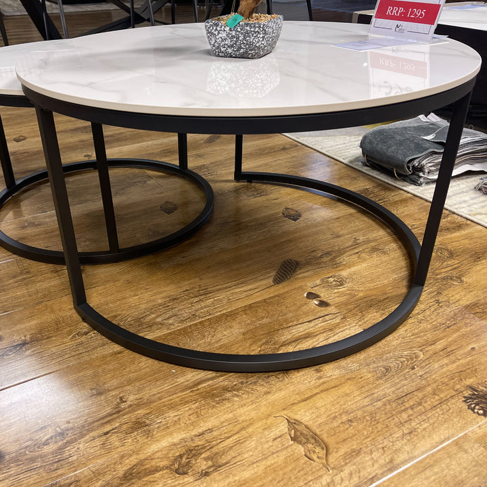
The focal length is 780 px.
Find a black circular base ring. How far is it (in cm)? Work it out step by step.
Pixel: (285, 356)
Edge pixels: (134, 351), (418, 251)
Apparent span = √((418 − 134)² + (351 − 251)²) = 301 px
Real span ≈ 57.8 cm
Distance = focal length × real span / apparent span = 780 × 57.8 / 301 = 149.8 cm
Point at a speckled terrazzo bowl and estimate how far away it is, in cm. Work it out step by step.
Pixel: (243, 38)
Edge pixels: (207, 40), (280, 34)
Apparent span = √((280 − 207)² + (40 − 34)²) = 73 px
Real span ≈ 14.0 cm
Distance = focal length × real span / apparent span = 780 × 14.0 / 73 = 149.6 cm
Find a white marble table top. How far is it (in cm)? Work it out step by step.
Pixel: (243, 82)
Edge pixels: (19, 72), (479, 65)
Apparent span = √((479 − 19)² + (72 − 65)²) = 460 px
Real span ≈ 82.9 cm
Distance = focal length × real span / apparent span = 780 × 82.9 / 460 = 140.6 cm
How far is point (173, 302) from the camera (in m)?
1.65
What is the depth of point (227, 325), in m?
1.57
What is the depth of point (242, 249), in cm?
185.5
